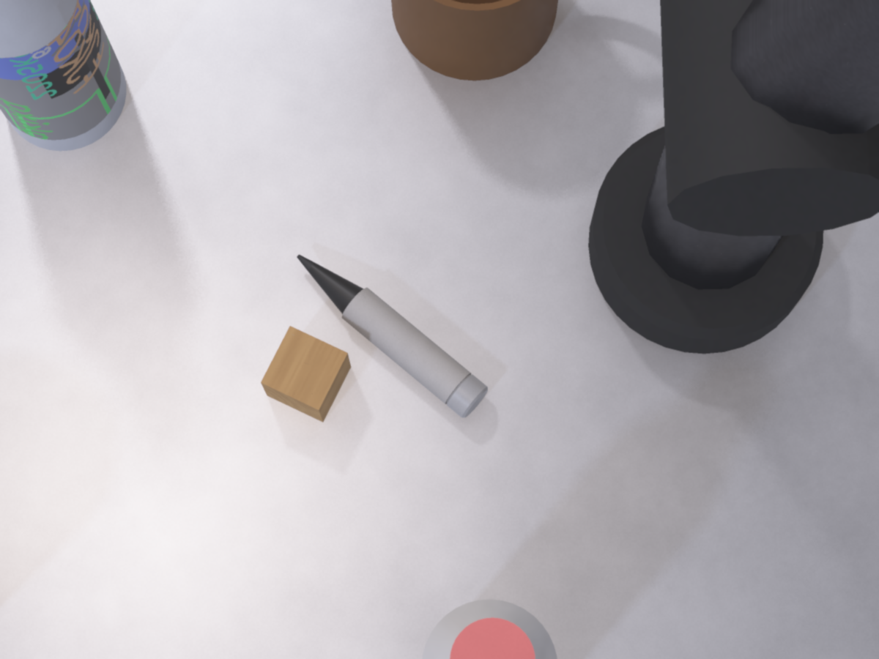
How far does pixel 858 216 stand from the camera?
62.9cm

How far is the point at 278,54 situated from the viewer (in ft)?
2.75

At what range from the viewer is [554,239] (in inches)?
32.09

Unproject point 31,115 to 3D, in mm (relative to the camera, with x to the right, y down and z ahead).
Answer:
(-179, -94, 782)

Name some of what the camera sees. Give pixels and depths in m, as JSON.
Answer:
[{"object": "marker", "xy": [401, 341], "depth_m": 0.786}]

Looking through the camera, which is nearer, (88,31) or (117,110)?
(88,31)

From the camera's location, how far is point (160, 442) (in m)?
0.79

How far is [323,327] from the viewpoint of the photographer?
0.81m

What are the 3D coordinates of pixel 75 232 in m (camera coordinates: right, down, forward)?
(-0.167, -0.045, 0.817)

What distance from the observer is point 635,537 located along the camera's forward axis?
2.566ft

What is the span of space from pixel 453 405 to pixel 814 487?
6.46 inches

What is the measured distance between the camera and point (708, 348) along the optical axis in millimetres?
788

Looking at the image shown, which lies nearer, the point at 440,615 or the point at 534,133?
the point at 440,615

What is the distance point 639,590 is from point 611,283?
134 millimetres

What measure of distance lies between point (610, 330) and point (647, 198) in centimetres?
6.5

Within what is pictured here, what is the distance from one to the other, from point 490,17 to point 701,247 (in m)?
0.14

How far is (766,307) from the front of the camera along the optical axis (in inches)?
30.34

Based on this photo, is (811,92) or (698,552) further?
(698,552)
